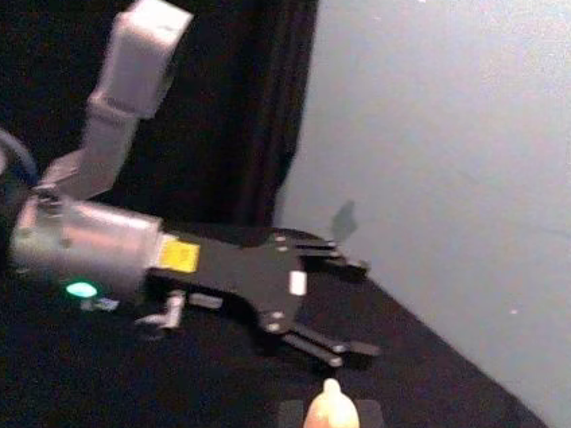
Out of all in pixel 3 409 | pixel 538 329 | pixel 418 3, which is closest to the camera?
pixel 3 409

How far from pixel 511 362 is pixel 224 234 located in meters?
0.426

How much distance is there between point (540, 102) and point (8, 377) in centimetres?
52.3

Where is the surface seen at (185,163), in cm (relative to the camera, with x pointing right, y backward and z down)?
(-17.9, -96.4, -8.9)

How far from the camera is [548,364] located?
0.485m

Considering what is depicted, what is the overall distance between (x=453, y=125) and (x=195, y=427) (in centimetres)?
44.0

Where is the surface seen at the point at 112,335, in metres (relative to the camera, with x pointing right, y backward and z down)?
(-0.154, -0.470, 0.109)

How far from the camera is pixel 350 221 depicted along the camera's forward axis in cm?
80.2

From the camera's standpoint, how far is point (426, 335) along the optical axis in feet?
1.964

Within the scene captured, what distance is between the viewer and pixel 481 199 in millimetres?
575

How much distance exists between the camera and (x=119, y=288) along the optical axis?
0.317 m

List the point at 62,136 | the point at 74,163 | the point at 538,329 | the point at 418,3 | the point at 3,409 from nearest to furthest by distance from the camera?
1. the point at 74,163
2. the point at 3,409
3. the point at 538,329
4. the point at 418,3
5. the point at 62,136

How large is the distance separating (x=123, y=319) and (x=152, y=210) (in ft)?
1.611

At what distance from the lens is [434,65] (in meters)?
0.656

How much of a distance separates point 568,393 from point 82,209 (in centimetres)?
44.0

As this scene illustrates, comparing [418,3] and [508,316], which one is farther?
[418,3]

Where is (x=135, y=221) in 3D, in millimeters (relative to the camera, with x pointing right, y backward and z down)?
(-91, -324, 5)

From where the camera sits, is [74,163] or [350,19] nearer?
[74,163]

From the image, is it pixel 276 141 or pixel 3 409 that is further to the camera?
pixel 276 141

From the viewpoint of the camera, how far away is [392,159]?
719mm

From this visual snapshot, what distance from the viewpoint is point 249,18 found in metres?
0.931

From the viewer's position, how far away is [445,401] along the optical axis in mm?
476
